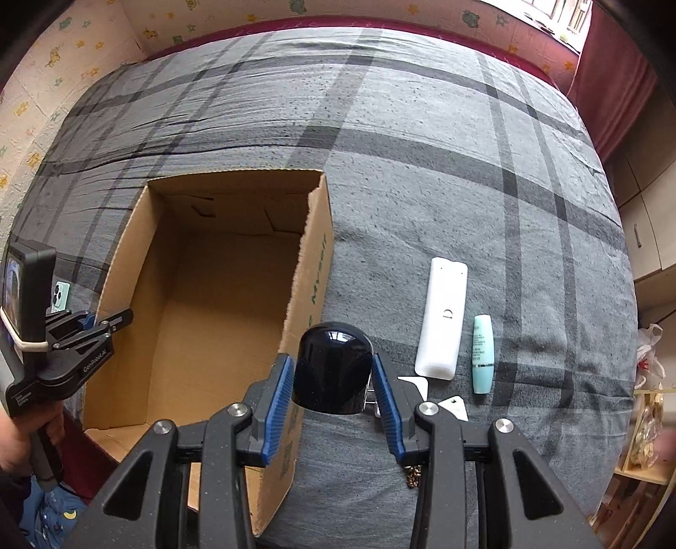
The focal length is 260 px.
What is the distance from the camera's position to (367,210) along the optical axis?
305 millimetres

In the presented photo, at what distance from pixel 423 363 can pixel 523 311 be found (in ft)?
0.500

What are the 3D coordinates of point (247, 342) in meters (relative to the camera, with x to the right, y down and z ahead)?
(-0.095, 0.054, 0.274)

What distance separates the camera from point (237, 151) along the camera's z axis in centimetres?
35.4

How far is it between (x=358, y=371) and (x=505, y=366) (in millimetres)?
237

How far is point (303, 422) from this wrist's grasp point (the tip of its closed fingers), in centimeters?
15.8

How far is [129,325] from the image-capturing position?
22.9 cm

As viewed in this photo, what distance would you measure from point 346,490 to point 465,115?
0.599 metres

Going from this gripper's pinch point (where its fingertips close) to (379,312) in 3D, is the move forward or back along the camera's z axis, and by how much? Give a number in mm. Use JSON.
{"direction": "forward", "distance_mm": 145}

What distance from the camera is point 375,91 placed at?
1.222 feet

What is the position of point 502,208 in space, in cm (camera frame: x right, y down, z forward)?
(24.1, -12.1, 30.0)

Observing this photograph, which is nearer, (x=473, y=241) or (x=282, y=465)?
(x=282, y=465)

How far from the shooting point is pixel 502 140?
33.4 cm

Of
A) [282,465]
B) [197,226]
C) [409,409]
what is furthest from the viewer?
[197,226]

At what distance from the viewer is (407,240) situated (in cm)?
29.4

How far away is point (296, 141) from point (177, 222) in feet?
0.686

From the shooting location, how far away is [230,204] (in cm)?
25.5

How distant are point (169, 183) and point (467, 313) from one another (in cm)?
36.2

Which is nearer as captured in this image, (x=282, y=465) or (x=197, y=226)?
(x=282, y=465)

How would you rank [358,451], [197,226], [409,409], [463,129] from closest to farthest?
1. [409,409]
2. [358,451]
3. [197,226]
4. [463,129]

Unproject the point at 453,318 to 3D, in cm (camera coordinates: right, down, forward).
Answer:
(12.7, 2.6, 25.6)

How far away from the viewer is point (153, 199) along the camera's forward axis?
0.771ft

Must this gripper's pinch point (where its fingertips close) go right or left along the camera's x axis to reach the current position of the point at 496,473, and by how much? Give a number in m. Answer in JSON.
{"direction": "right", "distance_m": 0.043}

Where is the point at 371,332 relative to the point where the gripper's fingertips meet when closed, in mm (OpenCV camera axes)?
(38, 4, 140)

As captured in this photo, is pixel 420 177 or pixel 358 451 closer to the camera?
pixel 358 451

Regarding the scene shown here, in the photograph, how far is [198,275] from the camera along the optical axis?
29.8 centimetres

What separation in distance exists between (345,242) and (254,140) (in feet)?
0.795
